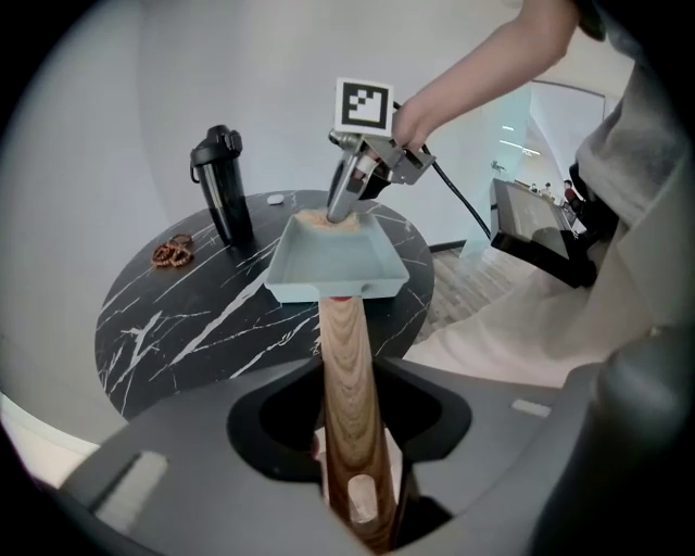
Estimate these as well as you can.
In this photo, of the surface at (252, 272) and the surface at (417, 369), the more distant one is the surface at (252, 272).
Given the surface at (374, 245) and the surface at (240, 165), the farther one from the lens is the surface at (240, 165).
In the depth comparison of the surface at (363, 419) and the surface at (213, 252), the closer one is the surface at (363, 419).
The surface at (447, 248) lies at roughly 1619 millimetres from the camera.
